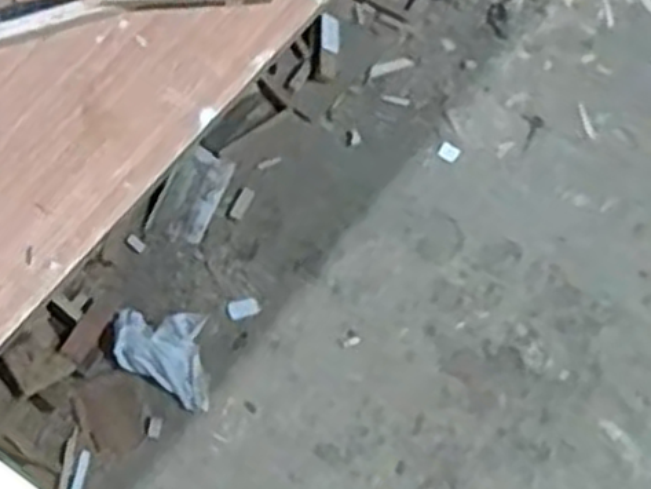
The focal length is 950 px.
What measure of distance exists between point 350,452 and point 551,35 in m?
0.894

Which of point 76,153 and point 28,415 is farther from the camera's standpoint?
point 28,415

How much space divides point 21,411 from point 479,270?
0.800m

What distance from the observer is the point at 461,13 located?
1910 millimetres

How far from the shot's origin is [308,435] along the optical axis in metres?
1.512

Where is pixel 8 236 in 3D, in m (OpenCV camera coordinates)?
(-0.275, -0.008, 0.797)

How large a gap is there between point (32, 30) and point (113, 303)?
707mm

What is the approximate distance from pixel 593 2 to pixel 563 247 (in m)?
0.511

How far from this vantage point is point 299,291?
1.622 meters

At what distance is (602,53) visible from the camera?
76.59 inches

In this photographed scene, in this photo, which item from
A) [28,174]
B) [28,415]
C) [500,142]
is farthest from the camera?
[500,142]

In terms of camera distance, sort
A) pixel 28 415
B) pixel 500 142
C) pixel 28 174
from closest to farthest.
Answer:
1. pixel 28 174
2. pixel 28 415
3. pixel 500 142

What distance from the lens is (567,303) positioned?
1721mm

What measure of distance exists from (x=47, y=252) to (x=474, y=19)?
1.286m

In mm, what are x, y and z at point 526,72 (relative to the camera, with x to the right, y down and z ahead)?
(345, -313, 1901)

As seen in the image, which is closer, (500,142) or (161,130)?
(161,130)

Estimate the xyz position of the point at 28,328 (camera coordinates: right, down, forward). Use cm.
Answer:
(-45.8, 13.1, 142.0)

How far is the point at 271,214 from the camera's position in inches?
65.55

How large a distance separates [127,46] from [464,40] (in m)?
1.090

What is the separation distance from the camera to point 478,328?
1664mm

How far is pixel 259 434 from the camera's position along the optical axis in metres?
1.500

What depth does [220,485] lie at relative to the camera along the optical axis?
4.811 ft
